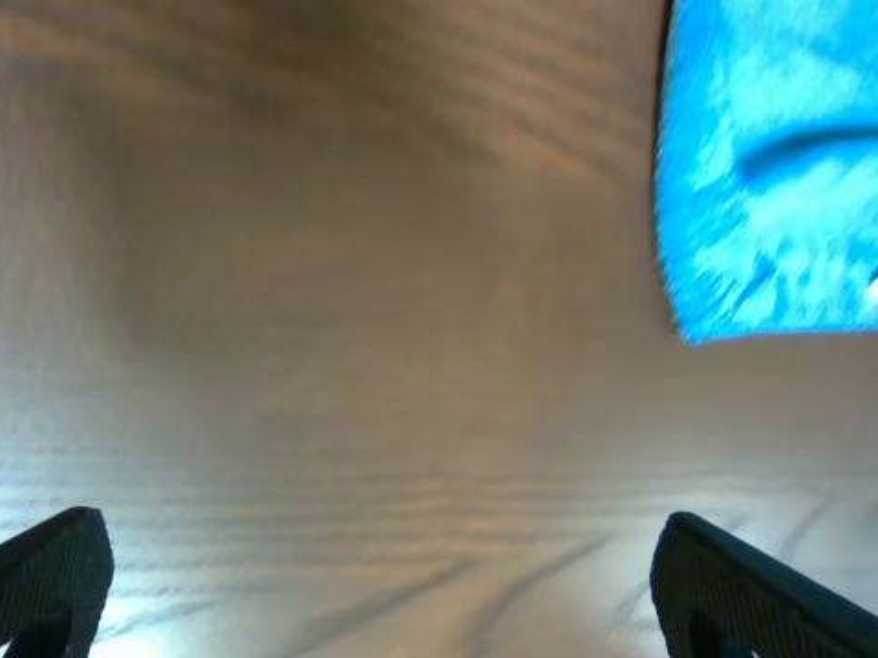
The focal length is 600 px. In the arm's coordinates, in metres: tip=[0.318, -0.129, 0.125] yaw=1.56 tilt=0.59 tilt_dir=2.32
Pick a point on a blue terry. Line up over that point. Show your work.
Blue terry: at (807, 143)
Where the gripper would land: (209, 399)
Gap right in the picture ≈ 0.315 m
Gap up in the picture ≈ 0.124 m
Picture right, in the arm's axes = (cos(yaw), sin(yaw)) = (cos(1.56), sin(1.56)) = (0.011, 1.000)
Picture up, in the arm's axes = (-sin(yaw), cos(yaw)) = (-1.000, 0.011)
Move = gap right * picture right + gap up * picture up = 0.315 * (0.011, 1.000) + 0.124 * (-1.000, 0.011) = (-0.121, 0.316) m
New position = tip + move = (0.318, -0.129) + (-0.121, 0.316) = (0.197, 0.187) m
Length of the move = sqrt((-0.121)^2 + 0.316^2) = 0.338 m
Already lined up (within 0.02 m)? 0.338 >= 0.02, so no
